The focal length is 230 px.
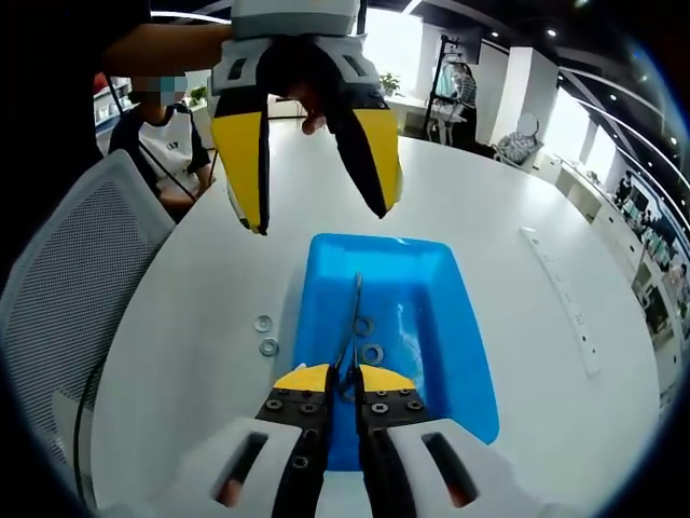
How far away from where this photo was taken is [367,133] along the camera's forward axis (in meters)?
0.08

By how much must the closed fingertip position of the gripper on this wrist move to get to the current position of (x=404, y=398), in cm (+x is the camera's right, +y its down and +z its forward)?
(1.8, -1.1, -5.2)

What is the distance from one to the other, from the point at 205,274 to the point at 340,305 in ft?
0.49

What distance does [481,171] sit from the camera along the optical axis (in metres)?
0.51

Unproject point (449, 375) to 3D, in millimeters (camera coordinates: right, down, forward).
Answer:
(79, 85, 148)

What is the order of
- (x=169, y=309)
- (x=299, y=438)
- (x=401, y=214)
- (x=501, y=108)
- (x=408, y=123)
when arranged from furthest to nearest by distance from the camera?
(x=501, y=108) → (x=408, y=123) → (x=401, y=214) → (x=169, y=309) → (x=299, y=438)

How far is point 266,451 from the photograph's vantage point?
4.2cm

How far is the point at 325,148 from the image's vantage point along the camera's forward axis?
485 mm

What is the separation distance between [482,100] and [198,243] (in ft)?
14.46

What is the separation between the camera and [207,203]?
30.4cm

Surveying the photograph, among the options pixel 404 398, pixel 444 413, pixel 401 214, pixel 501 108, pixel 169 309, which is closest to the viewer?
pixel 404 398

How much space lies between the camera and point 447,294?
0.18m

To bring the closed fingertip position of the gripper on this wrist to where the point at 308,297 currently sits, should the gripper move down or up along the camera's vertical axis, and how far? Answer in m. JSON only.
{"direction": "up", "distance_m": 0.039}

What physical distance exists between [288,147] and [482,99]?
4097 mm

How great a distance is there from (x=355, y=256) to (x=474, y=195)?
342 mm

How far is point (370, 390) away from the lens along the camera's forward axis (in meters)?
0.08

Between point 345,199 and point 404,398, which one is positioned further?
point 345,199

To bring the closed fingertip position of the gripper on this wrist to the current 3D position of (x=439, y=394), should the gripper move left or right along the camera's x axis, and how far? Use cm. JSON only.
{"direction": "right", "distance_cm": 6.7}

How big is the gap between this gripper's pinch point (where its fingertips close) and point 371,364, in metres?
0.04

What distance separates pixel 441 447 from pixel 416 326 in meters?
0.15

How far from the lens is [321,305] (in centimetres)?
19.9

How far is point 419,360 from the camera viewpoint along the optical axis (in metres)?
0.17

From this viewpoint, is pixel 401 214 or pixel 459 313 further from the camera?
pixel 401 214

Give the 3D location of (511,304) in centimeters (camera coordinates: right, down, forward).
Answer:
(19.3, 4.8, 21.3)

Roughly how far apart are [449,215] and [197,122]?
135.61 inches

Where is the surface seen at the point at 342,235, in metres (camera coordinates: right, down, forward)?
(-0.004, -0.023, 0.188)

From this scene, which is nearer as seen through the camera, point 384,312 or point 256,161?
point 256,161
